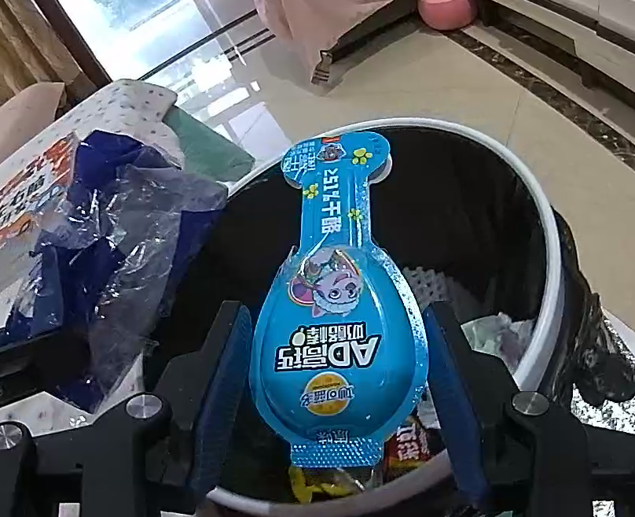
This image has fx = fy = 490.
In camera coordinates, the surface at <207, 390> has a depth of 86 mm.
A string stretched from the surface at <336, 41> to the surface at <207, 390> would measure 1372 mm.
From the lens, the surface at <152, 32> is about 3082 mm away.
When the surface at <366, 238> and the surface at <387, 9> are compared by distance to the camera, the closer is the surface at <366, 238>.
